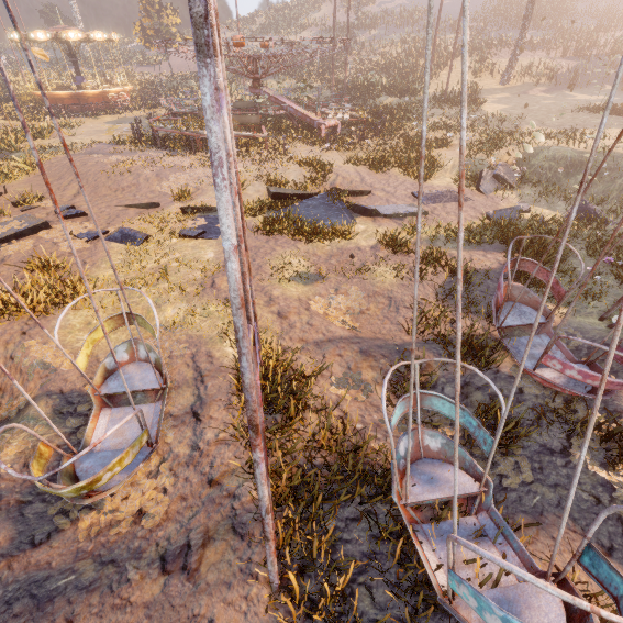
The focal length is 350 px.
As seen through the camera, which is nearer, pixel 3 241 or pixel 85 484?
pixel 85 484

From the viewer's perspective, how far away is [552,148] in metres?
12.9

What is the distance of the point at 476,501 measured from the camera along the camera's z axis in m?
3.57

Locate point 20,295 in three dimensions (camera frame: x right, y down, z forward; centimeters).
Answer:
(-579, -32, 690)

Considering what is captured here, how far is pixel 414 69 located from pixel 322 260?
36.0m

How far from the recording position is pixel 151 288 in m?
7.21

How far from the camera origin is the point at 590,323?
6248mm

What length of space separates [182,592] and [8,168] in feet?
57.6

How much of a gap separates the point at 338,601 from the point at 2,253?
1036cm

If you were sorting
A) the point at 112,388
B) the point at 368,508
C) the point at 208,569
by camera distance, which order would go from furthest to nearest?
the point at 112,388 → the point at 368,508 → the point at 208,569

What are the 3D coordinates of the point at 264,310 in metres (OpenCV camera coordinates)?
(-0.89, -0.01, 6.58)

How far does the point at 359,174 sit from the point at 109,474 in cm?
1248

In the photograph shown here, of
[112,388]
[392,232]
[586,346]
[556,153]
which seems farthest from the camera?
[556,153]

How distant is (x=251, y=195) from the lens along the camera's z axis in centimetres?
1203

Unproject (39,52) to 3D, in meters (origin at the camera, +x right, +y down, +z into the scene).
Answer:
(-5.07, -4.81, 6.57)

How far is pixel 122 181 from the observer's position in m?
12.7

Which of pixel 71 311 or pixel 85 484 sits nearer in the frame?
pixel 85 484

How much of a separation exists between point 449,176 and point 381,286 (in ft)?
28.5

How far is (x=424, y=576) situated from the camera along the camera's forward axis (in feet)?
9.94

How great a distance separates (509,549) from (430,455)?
3.49 ft

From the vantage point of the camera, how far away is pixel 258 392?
127 inches

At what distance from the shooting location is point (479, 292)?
23.3 feet
